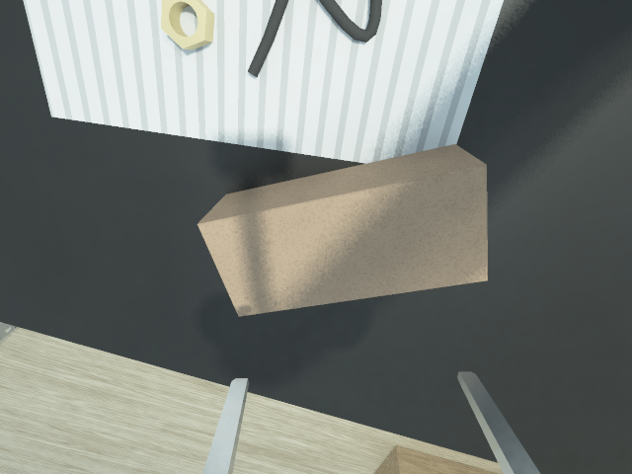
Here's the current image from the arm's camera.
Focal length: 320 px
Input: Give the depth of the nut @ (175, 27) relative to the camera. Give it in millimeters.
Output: 189mm
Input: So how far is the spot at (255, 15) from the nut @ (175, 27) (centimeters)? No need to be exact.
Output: 5cm
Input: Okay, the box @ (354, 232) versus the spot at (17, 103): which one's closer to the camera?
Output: the box @ (354, 232)
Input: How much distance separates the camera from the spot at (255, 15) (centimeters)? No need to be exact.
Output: 19cm
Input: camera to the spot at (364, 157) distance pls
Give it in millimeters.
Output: 224mm
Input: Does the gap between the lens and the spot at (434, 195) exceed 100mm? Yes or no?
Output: yes
